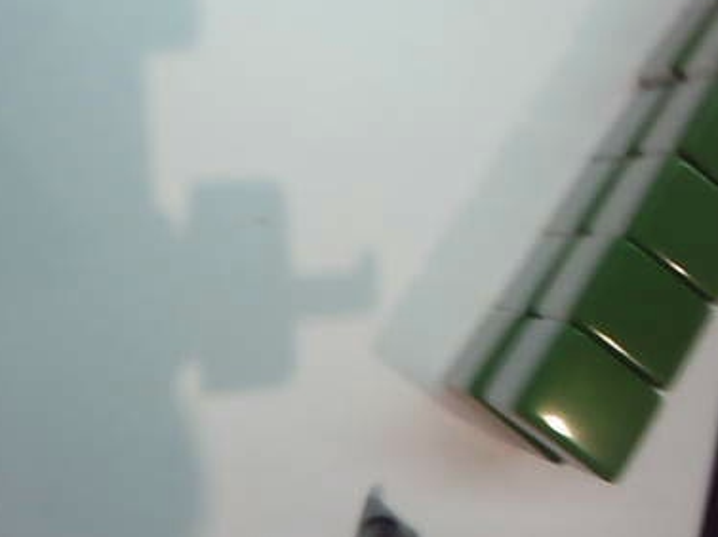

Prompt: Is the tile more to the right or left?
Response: right

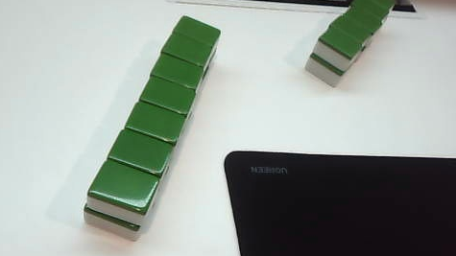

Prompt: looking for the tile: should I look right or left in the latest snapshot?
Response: left

